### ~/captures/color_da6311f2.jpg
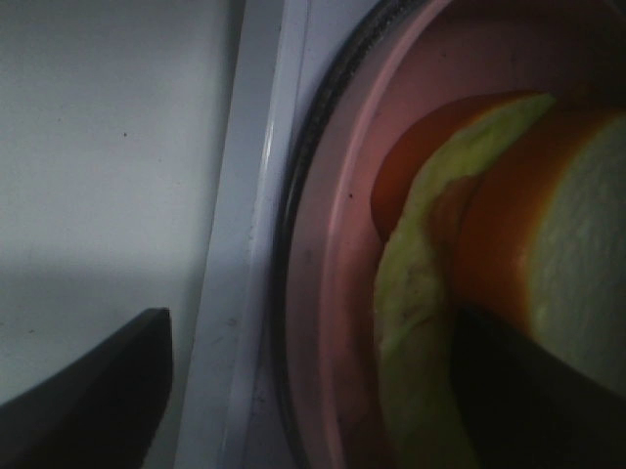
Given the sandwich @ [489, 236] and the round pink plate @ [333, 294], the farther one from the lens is the sandwich.
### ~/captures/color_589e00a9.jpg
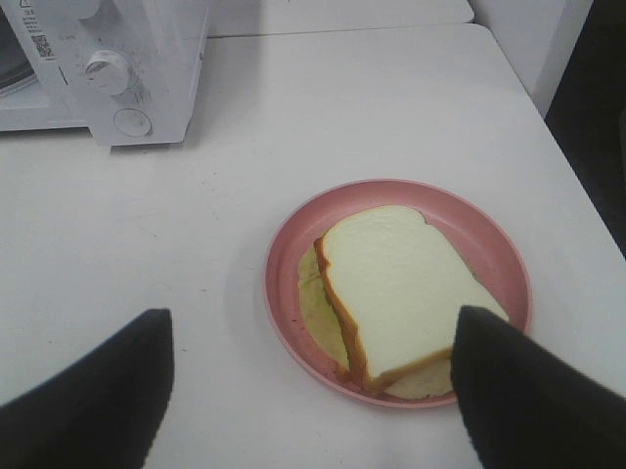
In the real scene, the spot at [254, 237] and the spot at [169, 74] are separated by 18 centimetres, point to point.
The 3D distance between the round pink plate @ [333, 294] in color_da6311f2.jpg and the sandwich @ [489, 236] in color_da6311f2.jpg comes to 5 centimetres.
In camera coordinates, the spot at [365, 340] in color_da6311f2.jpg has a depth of 14 centimetres.
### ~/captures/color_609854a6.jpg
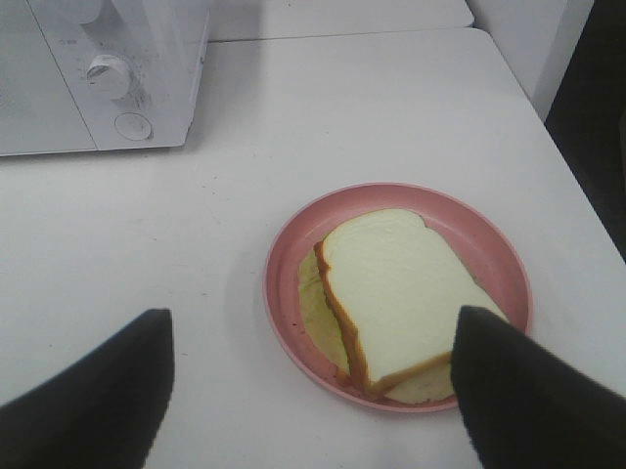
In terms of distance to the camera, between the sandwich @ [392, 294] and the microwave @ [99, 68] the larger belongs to the microwave.
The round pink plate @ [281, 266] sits 41 centimetres from the camera.
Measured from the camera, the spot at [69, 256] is 45 centimetres away.
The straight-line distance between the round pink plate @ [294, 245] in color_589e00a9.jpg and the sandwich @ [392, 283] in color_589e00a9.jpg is 11 centimetres.
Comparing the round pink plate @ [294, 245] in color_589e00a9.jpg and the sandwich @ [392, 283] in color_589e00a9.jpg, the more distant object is the round pink plate.
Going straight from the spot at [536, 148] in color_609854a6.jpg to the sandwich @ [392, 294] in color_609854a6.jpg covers 29 centimetres.
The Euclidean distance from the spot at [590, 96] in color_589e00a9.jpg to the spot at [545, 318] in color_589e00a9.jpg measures 161 centimetres.
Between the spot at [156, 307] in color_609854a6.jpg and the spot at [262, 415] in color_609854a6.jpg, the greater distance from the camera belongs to the spot at [156, 307] in color_609854a6.jpg.
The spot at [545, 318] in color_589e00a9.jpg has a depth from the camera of 39 centimetres.
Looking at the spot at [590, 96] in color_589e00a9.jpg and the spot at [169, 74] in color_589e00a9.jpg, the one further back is the spot at [590, 96] in color_589e00a9.jpg.
